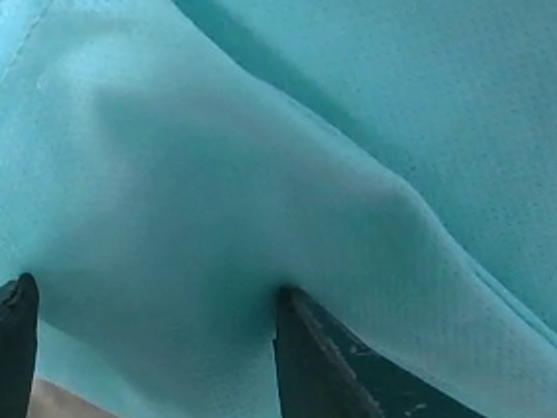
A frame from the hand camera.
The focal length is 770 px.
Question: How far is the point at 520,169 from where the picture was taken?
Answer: About 13.5 centimetres.

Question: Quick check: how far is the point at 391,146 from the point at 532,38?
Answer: About 2.8 centimetres.

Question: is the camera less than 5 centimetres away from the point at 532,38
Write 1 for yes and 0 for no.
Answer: 0

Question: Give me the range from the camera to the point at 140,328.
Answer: About 15.5 centimetres.

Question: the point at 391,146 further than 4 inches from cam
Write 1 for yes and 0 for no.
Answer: 1

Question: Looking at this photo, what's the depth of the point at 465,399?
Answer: About 15.7 centimetres.

